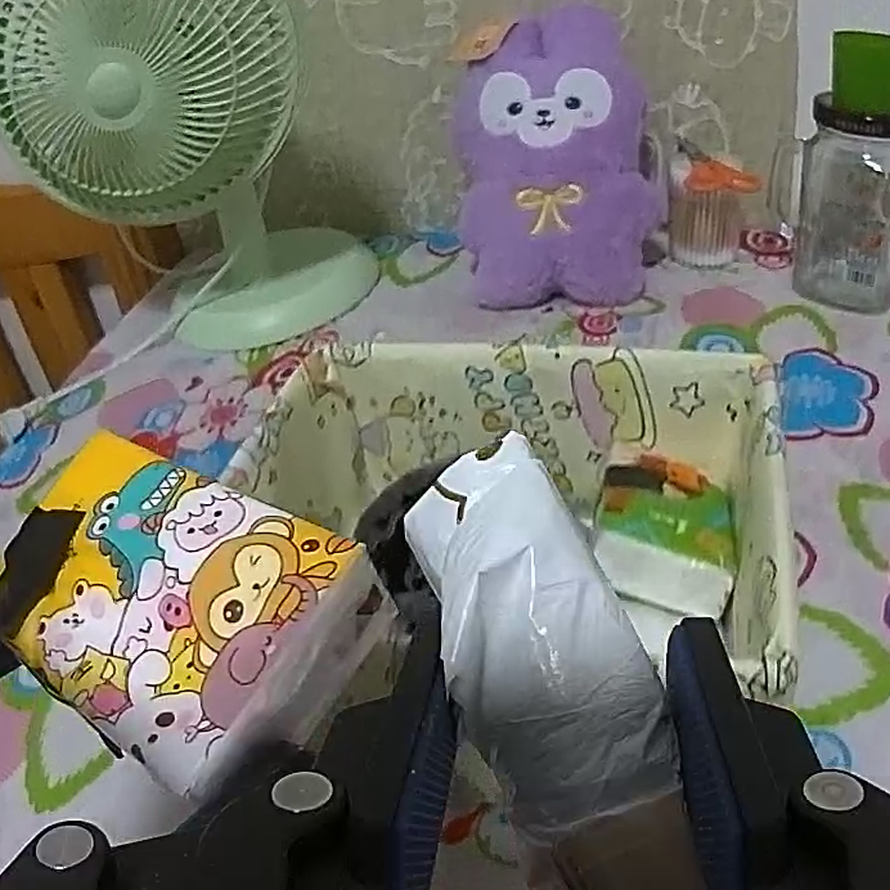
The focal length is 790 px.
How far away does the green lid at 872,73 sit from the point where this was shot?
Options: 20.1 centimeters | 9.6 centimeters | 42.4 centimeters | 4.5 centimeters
42.4 centimeters
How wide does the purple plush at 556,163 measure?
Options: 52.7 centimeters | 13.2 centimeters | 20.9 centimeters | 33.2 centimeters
13.2 centimeters
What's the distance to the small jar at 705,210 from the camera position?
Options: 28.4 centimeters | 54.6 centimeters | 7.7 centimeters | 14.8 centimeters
54.6 centimeters
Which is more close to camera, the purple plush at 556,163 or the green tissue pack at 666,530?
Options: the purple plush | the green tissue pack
the green tissue pack
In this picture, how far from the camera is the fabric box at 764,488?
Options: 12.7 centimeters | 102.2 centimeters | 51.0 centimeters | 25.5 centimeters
25.5 centimeters
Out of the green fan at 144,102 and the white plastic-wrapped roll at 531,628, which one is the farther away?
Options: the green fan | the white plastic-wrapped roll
the green fan
